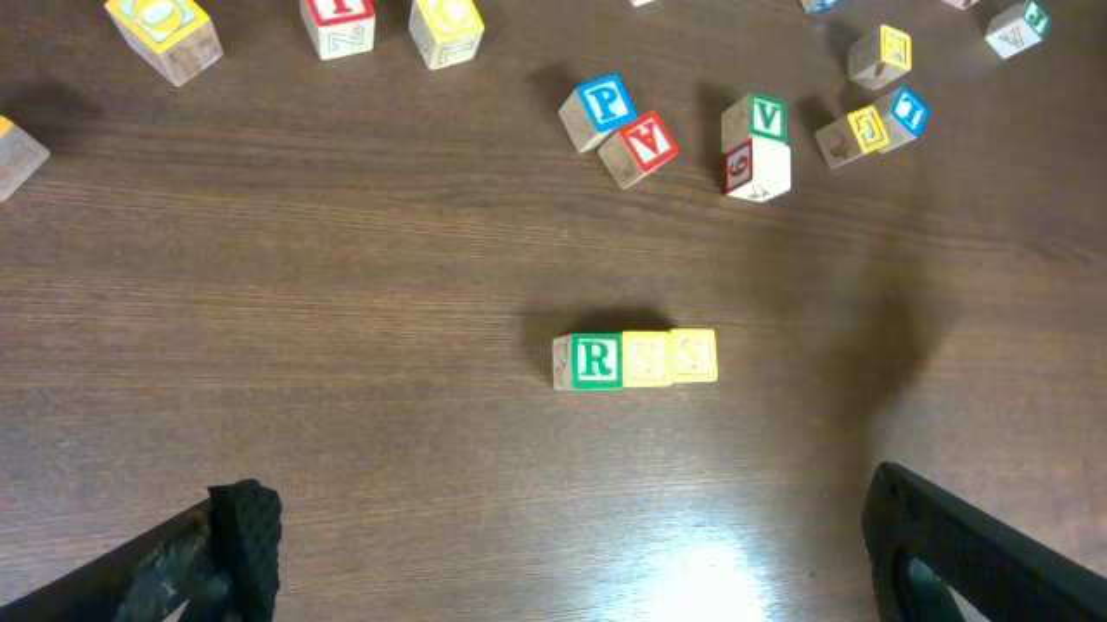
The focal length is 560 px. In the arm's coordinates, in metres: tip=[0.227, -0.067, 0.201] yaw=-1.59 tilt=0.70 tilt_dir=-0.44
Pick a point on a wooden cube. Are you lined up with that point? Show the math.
Wooden cube: at (640, 147)
Where the gripper would land, going straight down: (416, 440)
Gap right in the picture: about 0.119 m
Gap up in the picture: about 0.171 m
Picture right, in the arm's axes = (cos(yaw), sin(yaw)) = (cos(-1.59), sin(-1.59)) = (-0.019, -1.000)
Picture up, in the arm's axes = (-sin(yaw), cos(yaw)) = (1.000, -0.019)
Move = gap right * picture right + gap up * picture up = 0.119 * (-0.019, -1.000) + 0.171 * (1.000, -0.019) = (0.169, -0.122) m
Goal = tip + move = (0.227, -0.067) + (0.169, -0.122) = (0.396, -0.189) m
Distance to move = sqrt(0.169^2 + (-0.122)^2) = 0.208 m
Lined up (within 0.02 m)? 0.208 >= 0.02, so no
